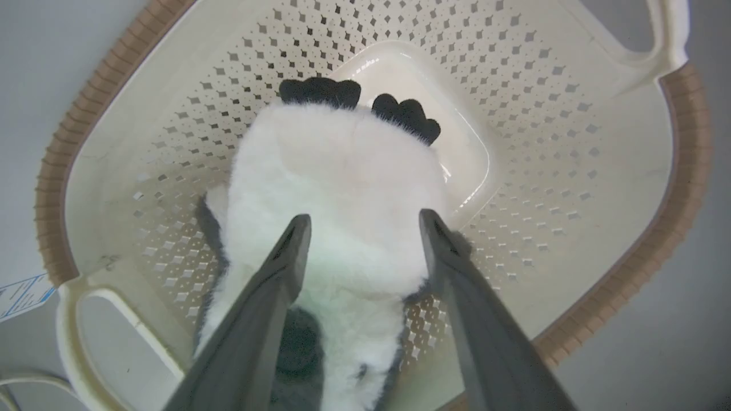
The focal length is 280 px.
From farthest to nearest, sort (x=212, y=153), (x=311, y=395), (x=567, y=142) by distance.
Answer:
(x=212, y=153)
(x=567, y=142)
(x=311, y=395)

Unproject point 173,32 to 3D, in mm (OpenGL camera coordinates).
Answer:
(-96, 85, -141)

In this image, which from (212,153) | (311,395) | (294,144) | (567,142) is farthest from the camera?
(212,153)

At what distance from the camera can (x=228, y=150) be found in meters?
0.244

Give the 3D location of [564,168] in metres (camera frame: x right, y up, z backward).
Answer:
(0.139, 0.020, -0.185)

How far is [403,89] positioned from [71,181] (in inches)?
9.70

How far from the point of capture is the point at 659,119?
0.399 feet

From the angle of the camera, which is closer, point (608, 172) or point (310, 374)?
point (310, 374)

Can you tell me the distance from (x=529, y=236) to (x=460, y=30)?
0.163 meters

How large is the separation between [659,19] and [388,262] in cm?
15.8

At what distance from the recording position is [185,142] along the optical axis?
204mm

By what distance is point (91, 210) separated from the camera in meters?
0.153

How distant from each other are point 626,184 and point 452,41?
163 mm

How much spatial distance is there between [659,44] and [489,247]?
0.146 m

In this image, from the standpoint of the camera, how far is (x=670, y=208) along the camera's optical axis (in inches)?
4.47

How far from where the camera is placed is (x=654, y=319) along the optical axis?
0.824 feet

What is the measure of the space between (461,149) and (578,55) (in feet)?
0.398

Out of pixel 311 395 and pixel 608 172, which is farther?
pixel 608 172

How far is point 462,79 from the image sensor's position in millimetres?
245

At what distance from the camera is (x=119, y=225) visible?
166 mm

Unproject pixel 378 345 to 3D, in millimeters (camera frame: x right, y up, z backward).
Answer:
(9, -69, -128)

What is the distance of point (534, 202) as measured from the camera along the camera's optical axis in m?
0.202

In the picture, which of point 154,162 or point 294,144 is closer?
point 294,144
